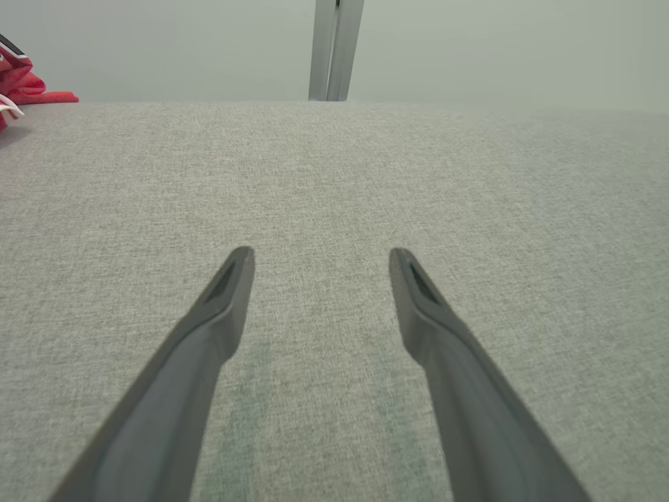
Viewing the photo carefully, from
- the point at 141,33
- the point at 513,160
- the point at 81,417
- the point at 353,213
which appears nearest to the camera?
the point at 81,417

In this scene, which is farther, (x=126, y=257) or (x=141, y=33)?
(x=141, y=33)

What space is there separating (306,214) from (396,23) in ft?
1.709

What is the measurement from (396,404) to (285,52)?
0.568 meters

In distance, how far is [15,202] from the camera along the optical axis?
0.165 meters

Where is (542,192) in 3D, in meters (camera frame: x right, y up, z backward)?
(0.141, 0.040, -0.238)

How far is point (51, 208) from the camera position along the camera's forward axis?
16.5 cm

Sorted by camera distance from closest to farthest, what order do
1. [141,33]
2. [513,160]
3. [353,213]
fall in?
[353,213] → [513,160] → [141,33]

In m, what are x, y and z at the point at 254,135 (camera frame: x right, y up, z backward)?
(-0.059, 0.085, -0.244)

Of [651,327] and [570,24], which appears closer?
[651,327]

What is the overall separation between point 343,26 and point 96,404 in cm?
60.1

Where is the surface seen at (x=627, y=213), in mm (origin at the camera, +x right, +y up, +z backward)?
(198, 25, -236)

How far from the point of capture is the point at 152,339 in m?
0.127

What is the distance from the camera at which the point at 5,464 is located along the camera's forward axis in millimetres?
95

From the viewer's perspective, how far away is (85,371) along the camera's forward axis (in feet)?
0.380

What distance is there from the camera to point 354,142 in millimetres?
253

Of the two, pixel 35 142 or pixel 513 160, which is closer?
pixel 35 142

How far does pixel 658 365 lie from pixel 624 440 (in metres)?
0.047

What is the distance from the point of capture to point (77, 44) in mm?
450

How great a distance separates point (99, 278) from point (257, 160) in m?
0.118

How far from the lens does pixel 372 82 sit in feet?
2.013

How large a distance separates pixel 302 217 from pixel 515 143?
0.693ft

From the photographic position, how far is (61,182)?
7.09 inches
